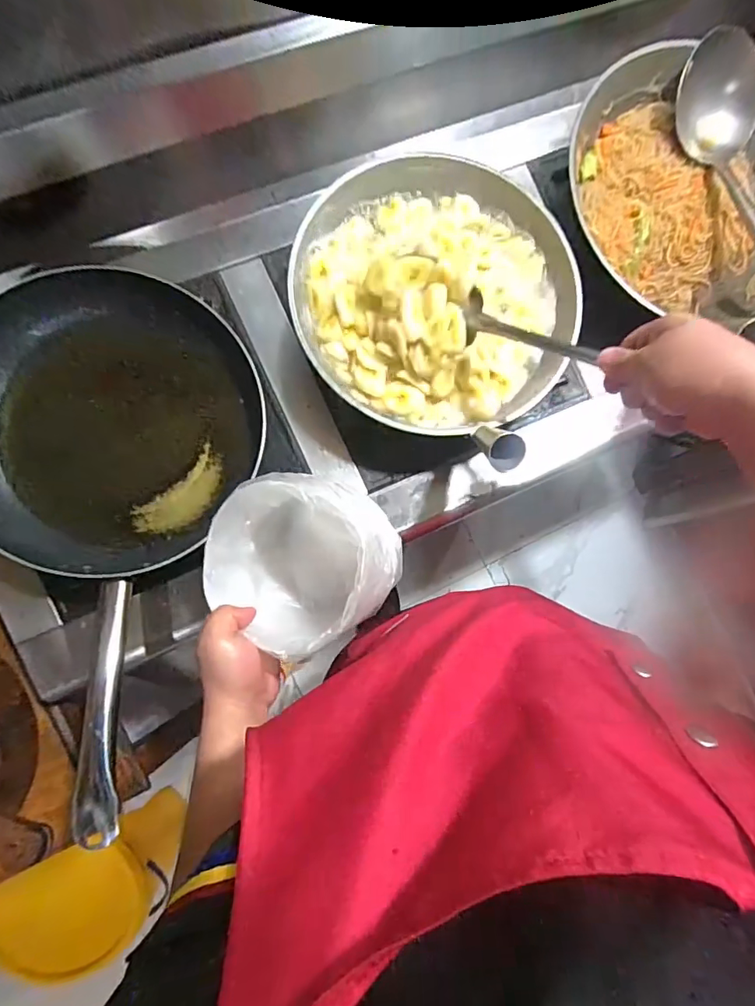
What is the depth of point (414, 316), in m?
0.465
